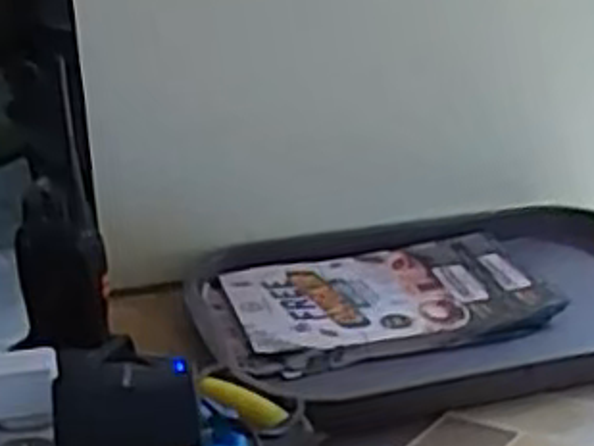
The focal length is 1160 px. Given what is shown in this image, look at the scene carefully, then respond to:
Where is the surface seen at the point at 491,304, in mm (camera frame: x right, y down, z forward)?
(151, 63, 894)

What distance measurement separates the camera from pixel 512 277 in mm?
936

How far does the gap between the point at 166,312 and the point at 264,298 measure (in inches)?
3.07

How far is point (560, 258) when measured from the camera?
998 millimetres

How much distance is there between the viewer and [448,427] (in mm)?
765

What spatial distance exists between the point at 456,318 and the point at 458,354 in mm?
34

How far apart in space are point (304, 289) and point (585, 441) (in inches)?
10.58

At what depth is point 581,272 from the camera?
98.0 centimetres

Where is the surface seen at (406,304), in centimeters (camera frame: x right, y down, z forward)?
(8.5, 6.3, 89.6)

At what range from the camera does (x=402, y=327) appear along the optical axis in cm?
86.5

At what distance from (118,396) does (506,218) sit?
53.6 cm

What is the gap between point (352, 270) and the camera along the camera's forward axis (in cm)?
95.5

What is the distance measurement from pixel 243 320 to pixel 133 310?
0.098 metres

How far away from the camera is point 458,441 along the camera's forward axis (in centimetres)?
74.9

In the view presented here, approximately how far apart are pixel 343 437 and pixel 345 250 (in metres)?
0.271

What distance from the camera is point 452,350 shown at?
85.7cm

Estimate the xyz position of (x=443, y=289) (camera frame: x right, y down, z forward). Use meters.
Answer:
(0.116, 0.053, 0.922)

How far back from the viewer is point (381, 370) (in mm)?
832
